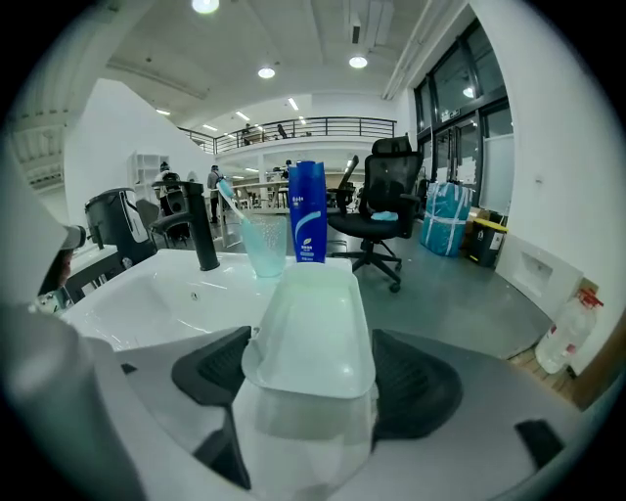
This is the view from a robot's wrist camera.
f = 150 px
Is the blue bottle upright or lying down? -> Upright
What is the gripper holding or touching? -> The gripper has a pale, translucent plastic tray between its dark fingers.
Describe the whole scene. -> A fisheye view shows a gripper at a white sink with a black faucet, a clear cup and a blue bottle. Behind it is a large, bright indoor space with a black office chair, desks and a few people. A railed upper level runs across the back, and there are dark-framed windows on the right.
How far is the spot at pixel [421, 195] from me, looking through this camera, in centimetres? Just the number. -> 320.3
From the viewpoint of this shot, is the toothbrush located at [227, 197] under 50 centimeters away? Return a boolean. -> true
Give an estimate of the distance between the spot at pixel [421, 195] and the toothbrush located at [227, 197]. I need it in centimetres. Just the number. -> 447.7
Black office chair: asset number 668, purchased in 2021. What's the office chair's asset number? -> The office chair's asset number is 668.
